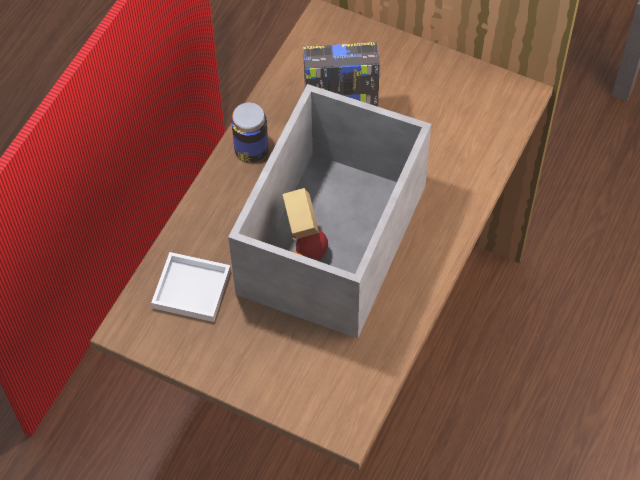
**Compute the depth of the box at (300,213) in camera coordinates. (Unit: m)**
2.73 m

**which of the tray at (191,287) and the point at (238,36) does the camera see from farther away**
the point at (238,36)

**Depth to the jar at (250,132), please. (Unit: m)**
2.86 m

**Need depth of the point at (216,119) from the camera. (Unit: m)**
3.79 m

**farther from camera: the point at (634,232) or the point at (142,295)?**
the point at (634,232)

